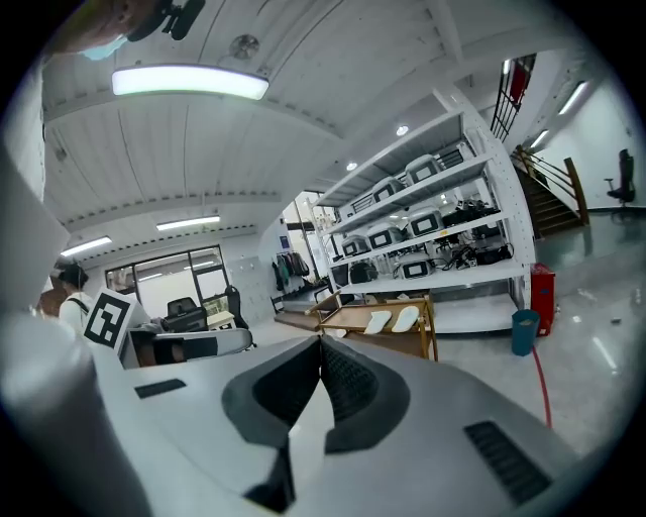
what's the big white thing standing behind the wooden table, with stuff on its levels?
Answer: it's a tall white shelving unit holding equipment.
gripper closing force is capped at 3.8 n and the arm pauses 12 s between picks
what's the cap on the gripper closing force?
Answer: 3.8 n
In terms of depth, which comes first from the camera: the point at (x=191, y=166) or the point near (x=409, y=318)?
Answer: The point near (x=409, y=318) sits closer.
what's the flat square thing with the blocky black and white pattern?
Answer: a printed fiducial marker
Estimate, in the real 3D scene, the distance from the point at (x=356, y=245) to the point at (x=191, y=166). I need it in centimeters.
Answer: The distance is about 252 cm.
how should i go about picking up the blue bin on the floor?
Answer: grip it by the rim with gentle pressure and keep it upright so nothing inside spills out.
